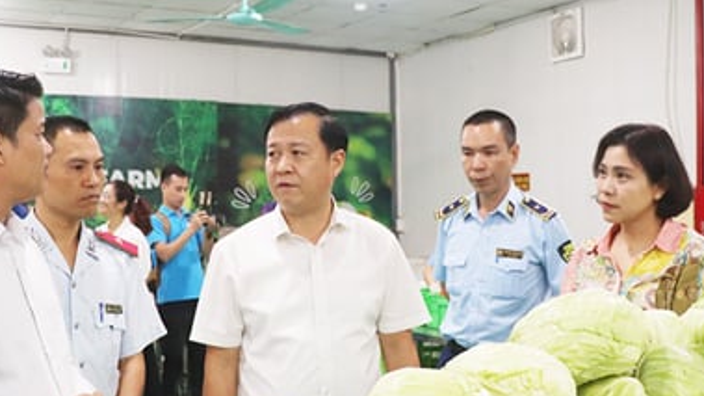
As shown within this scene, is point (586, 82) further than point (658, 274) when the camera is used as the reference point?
Yes

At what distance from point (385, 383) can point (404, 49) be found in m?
8.98

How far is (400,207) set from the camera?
1029 cm

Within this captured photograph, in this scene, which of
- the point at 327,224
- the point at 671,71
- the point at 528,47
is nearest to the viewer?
the point at 327,224

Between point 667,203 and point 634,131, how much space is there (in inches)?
9.7

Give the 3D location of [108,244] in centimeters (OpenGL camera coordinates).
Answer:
(-78, -15, -277)

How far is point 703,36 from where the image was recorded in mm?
6356

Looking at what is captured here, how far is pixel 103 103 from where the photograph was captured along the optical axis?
8.77 meters

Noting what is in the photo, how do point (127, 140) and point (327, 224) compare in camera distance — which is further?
point (127, 140)

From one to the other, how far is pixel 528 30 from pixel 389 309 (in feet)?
20.9

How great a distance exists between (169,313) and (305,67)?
4.42 m

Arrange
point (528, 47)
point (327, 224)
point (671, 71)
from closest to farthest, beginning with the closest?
point (327, 224) → point (671, 71) → point (528, 47)

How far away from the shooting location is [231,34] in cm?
917

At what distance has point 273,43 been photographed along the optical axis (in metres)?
9.56

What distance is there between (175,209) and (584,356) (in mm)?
5410

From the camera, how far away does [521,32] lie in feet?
27.3

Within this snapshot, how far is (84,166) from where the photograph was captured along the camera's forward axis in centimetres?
263

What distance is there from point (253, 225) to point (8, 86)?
0.73m

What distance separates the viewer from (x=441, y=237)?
401cm

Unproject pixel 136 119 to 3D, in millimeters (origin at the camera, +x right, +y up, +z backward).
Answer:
(-2208, 799, -8877)

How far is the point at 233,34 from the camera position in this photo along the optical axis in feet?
30.0

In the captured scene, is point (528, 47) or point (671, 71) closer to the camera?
point (671, 71)

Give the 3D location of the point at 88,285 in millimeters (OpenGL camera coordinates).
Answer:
(-792, -263, -2594)
